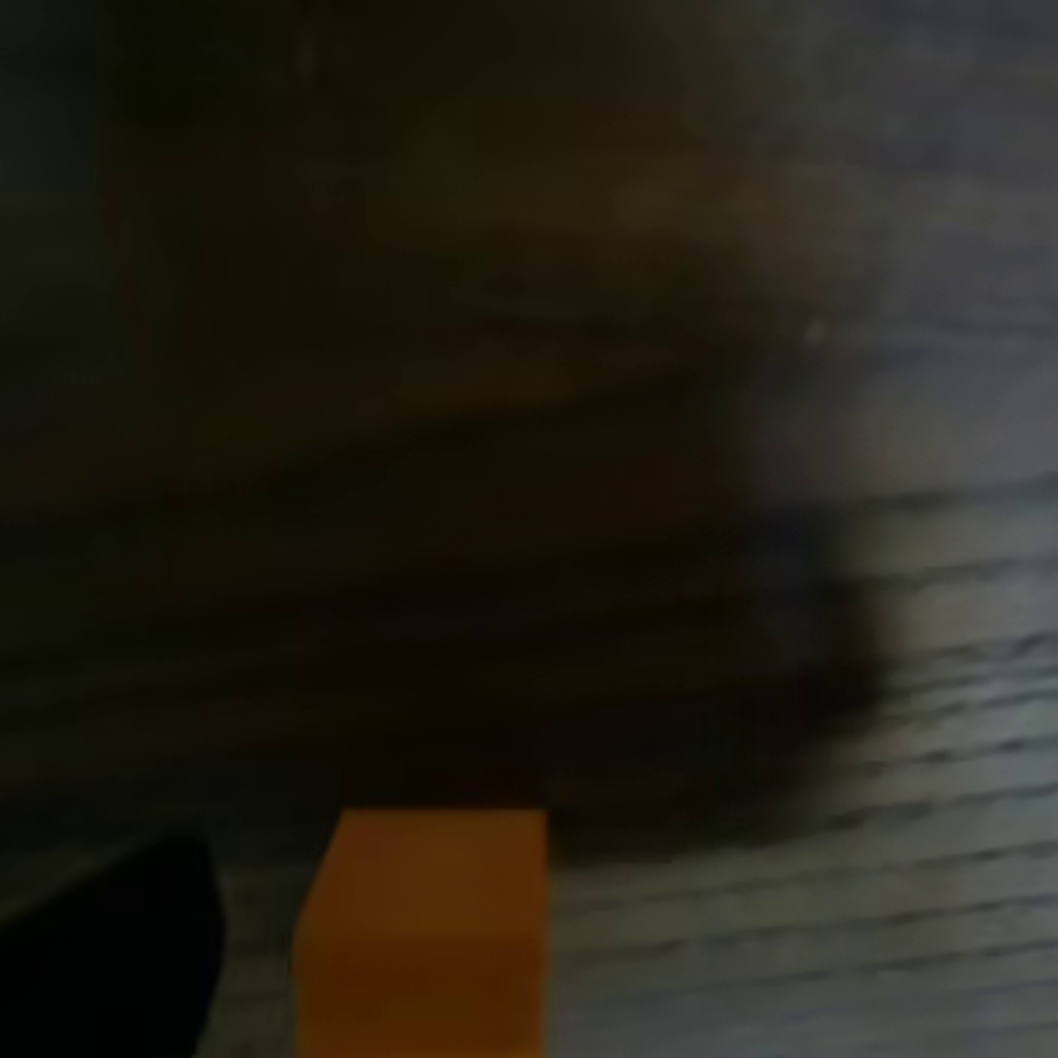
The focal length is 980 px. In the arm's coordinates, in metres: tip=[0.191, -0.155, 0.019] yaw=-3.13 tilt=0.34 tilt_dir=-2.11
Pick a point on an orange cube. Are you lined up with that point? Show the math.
Orange cube: at (424, 930)
Where the gripper would land: (624, 778)
Offset right in the picture ≈ -0.023 m
Offset up in the picture ≈ -0.005 m
Picture right, in the arm's axes = (cos(yaw), sin(yaw)) = (cos(-3.13), sin(-3.13)) = (-1.000, -0.012)
Picture up, in the arm's axes = (-sin(yaw), cos(yaw)) = (0.012, -1.000)
Move = offset right * picture right + offset up * picture up = -0.023 * (-1.000, -0.012) + (-0.005) * (0.012, -1.000) = (0.023, 0.005) m
Target = tip + move = (0.191, -0.155) + (0.023, 0.005) = (0.214, -0.150) m
Length of the move = sqrt(0.023^2 + 0.005^2) = 0.024 m
Lined up (within 0.02 m)? 0.024 >= 0.02, so no
